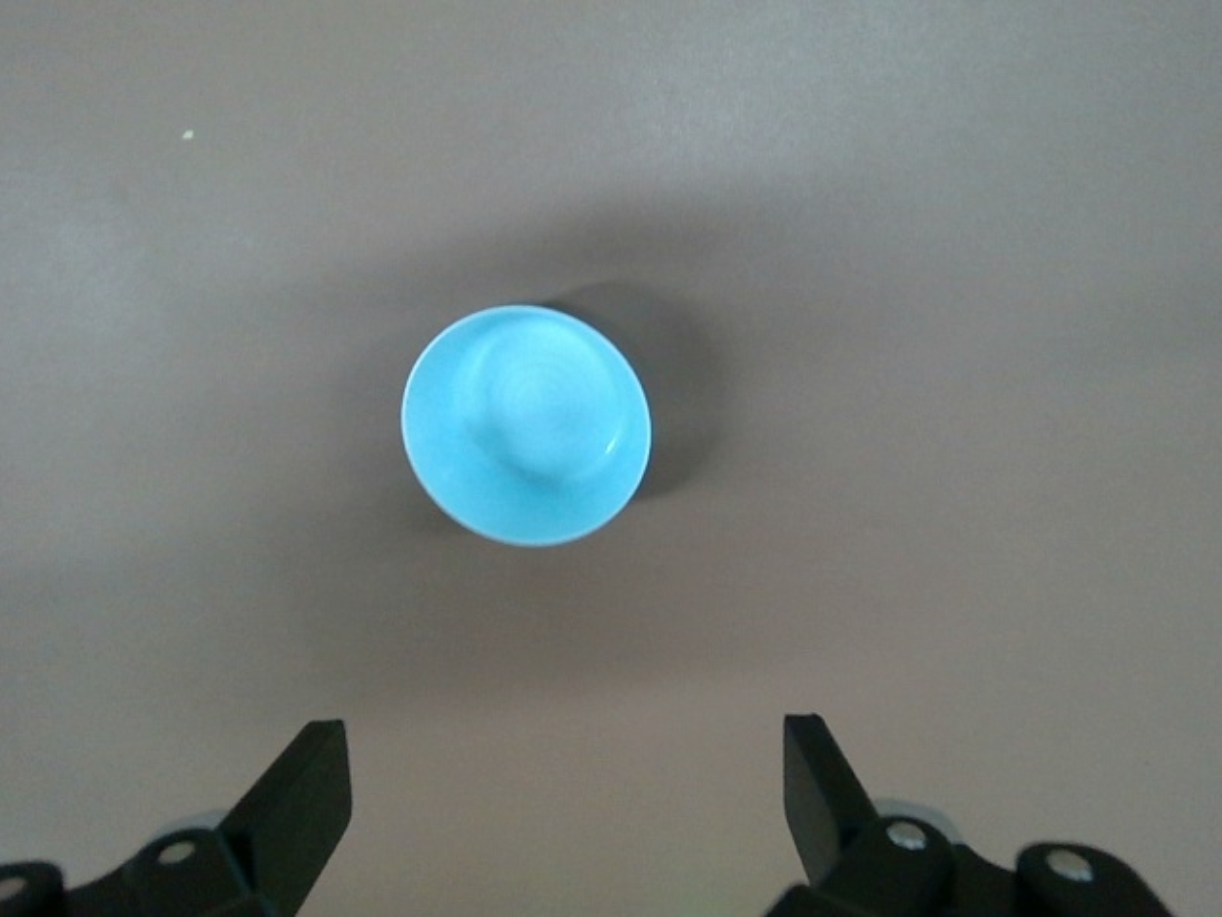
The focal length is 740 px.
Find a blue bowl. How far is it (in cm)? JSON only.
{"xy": [527, 428], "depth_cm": 39.7}
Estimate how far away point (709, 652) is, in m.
0.437
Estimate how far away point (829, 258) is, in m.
0.351
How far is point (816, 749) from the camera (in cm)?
13.1
